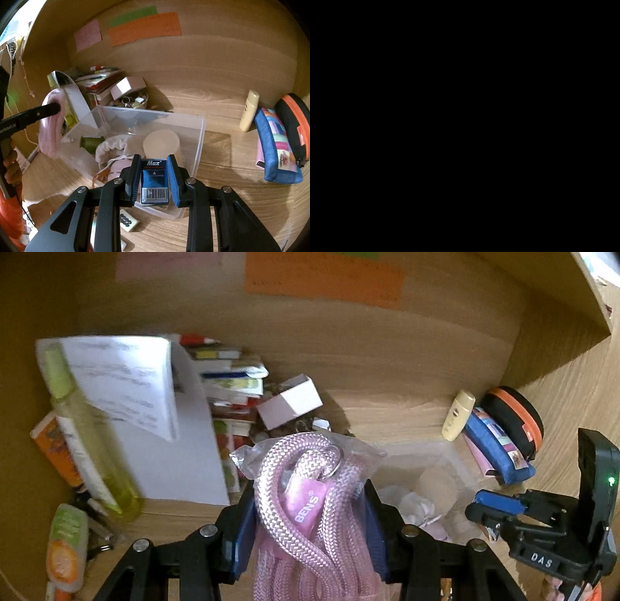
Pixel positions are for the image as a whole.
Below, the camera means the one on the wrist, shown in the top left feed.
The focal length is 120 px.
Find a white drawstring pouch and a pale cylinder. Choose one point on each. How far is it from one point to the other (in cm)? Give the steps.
White drawstring pouch: at (112, 147), depth ≈ 16.2 cm
Pale cylinder: at (162, 143), depth ≈ 16.5 cm
Offset in the image plane ≈ 7.0 cm
Depth offset = 16.5 - 16.2 = 0.3 cm
Distance = sqrt(offset in the image plane^2 + depth offset^2) = sqrt(7.0^2 + 0.3^2) = 7.0 cm
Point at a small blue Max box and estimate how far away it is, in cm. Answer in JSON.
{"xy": [154, 182], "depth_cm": 10.1}
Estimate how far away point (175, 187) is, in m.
0.076
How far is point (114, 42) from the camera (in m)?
0.264
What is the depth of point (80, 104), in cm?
29.5
